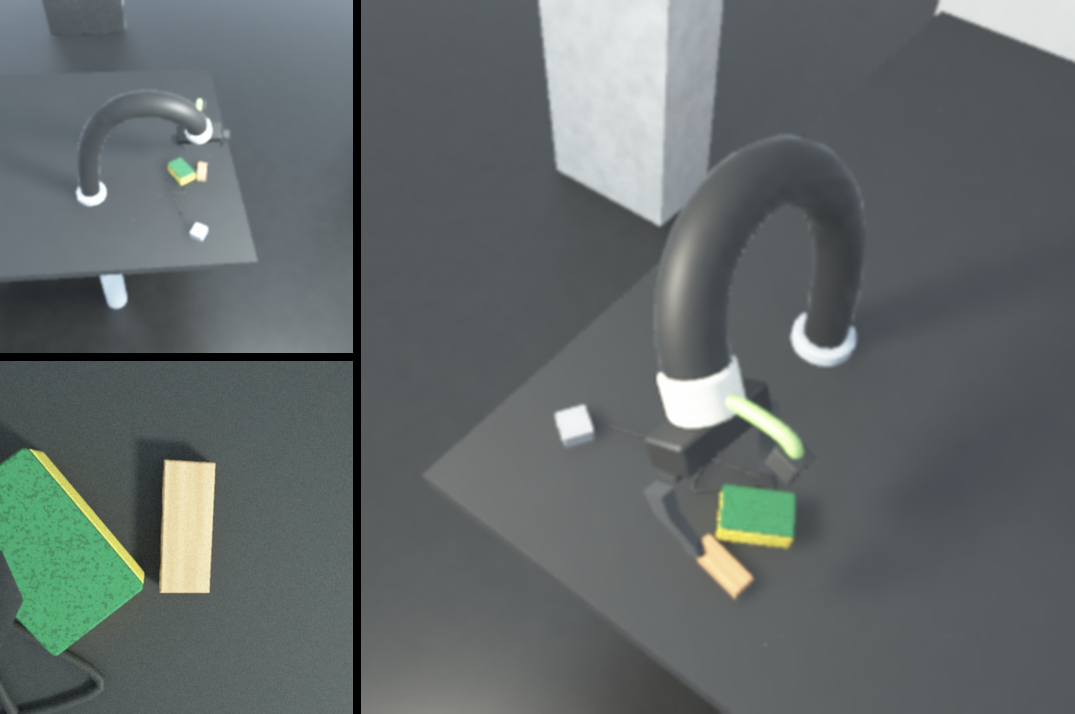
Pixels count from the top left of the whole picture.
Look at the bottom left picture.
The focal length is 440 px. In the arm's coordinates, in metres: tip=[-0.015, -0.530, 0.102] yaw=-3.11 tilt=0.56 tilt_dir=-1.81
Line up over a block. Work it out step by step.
Block: at (186, 527)
Where the gripper would land: (181, 527)
Error right in the picture ≈ 0.003 m
Error up in the picture ≈ 0.000 m
Picture right, in the arm's axes = (cos(yaw), sin(yaw)) = (cos(-3.11), sin(-3.11)) = (-1.000, -0.032)
Picture up, in the arm's axes = (-sin(yaw), cos(yaw)) = (0.032, -1.000)
Move = error right × picture right + error up × picture up = 0.003 × (-1.000, -0.032) + 0.000 × (0.032, -1.000) = (-0.003, 0.000) m
Target = tip + move = (-0.015, -0.530) + (-0.003, 0.000) = (-0.018, -0.530) m
Length of the move = √((-0.003)² + 0.000²) = 0.003 m
Lined up already (within 0.02 m)? 0.003 < 0.02, so yes
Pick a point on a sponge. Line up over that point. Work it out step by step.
Sponge: at (42, 546)
Where the gripper would land: (181, 527)
Error right in the picture ≈ -0.065 m
Error up in the picture ≈ -0.006 m
Picture right, in the arm's axes = (cos(yaw), sin(yaw)) = (cos(-3.11), sin(-3.11)) = (-1.000, -0.032)
Picture up, in the arm's axes = (-sin(yaw), cos(yaw)) = (0.032, -1.000)
Move = error right × picture right + error up × picture up = -0.065 × (-1.000, -0.032) + (-0.006) × (0.032, -1.000) = (0.065, 0.008) m
Target = tip + move = (-0.015, -0.530) + (0.065, 0.008) = (0.050, -0.522) m
Length of the move = √(0.065² + 0.008²) = 0.065 m
Lined up already (within 0.02 m)? 0.065 ≥ 0.02, so no
